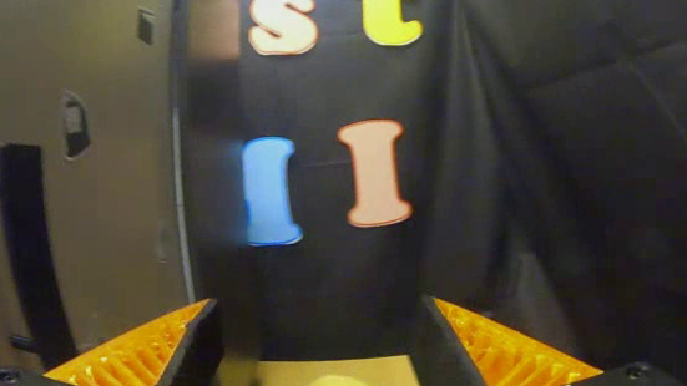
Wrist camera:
Q: From the point at 278,8, how far is the point at 523,49 (centimetres)? Round it.
A: 69cm
Q: Using depth, how far is the point at 520,213 from the point at 404,166 (centimetres)? Round it.
A: 36cm
Q: Depth reading at the point at 523,49 (centimetres)? Round it.
A: 78cm
Q: The point at 291,189 — depth (centimetres)? Round it.
A: 106cm
Q: Estimate the camera's range to the point at 520,213. (in centimetres) Round it.
A: 97cm
Q: How far apart, point to point, are the point at 291,189 and the point at 329,335 (centimetres)? Round it.
A: 52cm
Q: Please verify whether the lens is less than 50cm from the point at 278,8. (yes/no)
A: No
